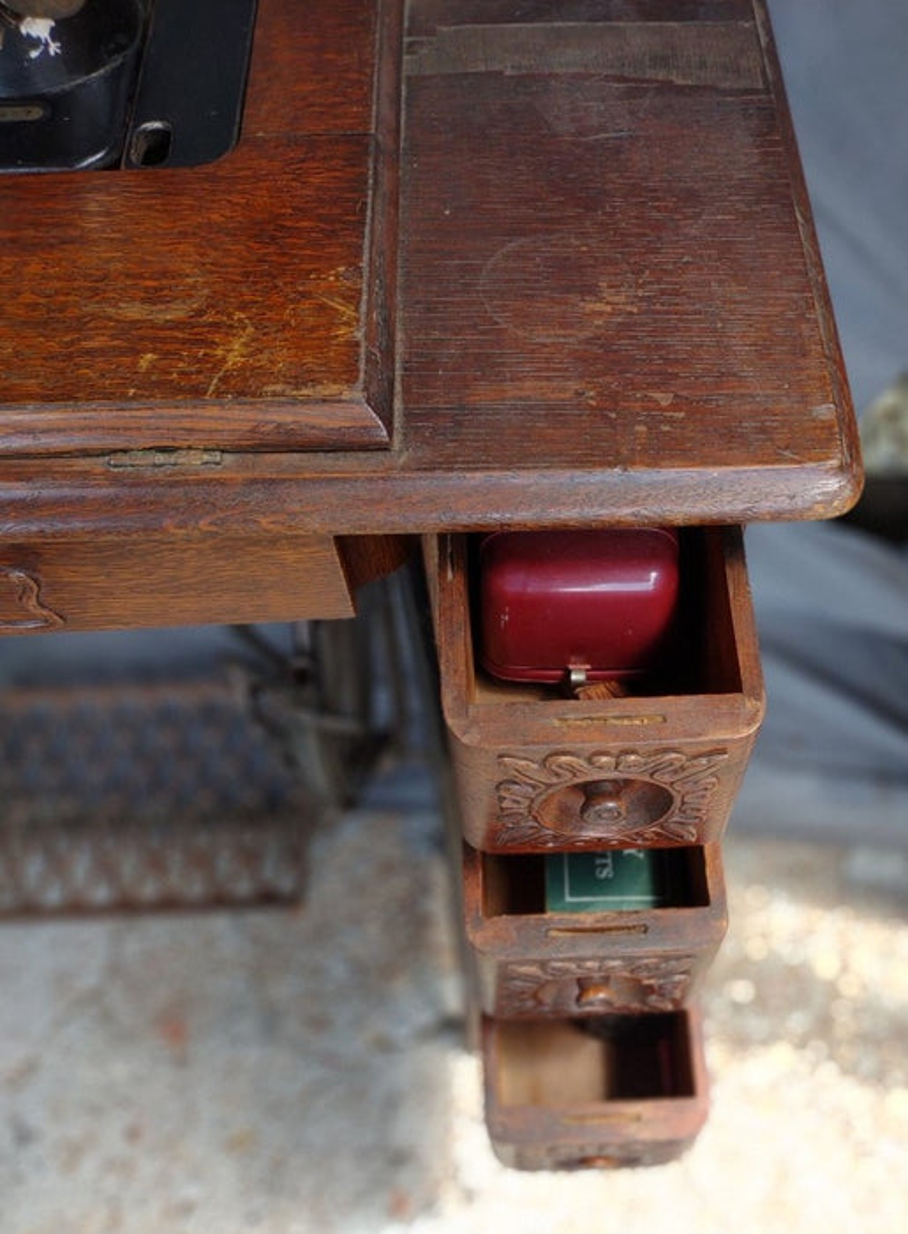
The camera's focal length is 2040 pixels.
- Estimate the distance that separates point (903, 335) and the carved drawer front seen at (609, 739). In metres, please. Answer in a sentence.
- The actual distance between point (903, 335) and the carved drawer front seen at (609, 739) is close to 0.545 metres.
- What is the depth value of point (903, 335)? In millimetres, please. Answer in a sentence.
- From where the picture was taken, point (903, 335) is about 1347 millimetres away.
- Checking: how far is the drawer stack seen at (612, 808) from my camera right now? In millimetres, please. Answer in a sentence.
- Looking through the camera, the drawer stack seen at (612, 808) is about 974 millimetres away.
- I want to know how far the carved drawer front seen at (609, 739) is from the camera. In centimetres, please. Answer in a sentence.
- In this image, the depth of the carved drawer front seen at (609, 739) is roughly 91.4 centimetres.
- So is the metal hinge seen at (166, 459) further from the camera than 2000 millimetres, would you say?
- no
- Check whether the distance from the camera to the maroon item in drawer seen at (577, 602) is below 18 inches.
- no
